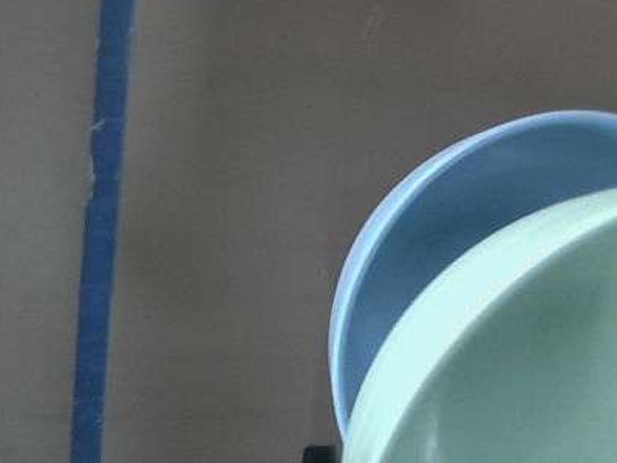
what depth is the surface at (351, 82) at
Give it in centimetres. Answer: 23.8
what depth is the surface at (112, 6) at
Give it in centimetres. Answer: 21.7
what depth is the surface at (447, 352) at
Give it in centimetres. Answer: 12.2
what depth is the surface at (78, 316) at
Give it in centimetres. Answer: 23.1
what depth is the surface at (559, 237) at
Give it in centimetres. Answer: 12.5
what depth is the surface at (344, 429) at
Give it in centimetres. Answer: 19.6
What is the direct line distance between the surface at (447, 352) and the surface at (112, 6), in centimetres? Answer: 15.4
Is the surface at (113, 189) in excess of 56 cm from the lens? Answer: no
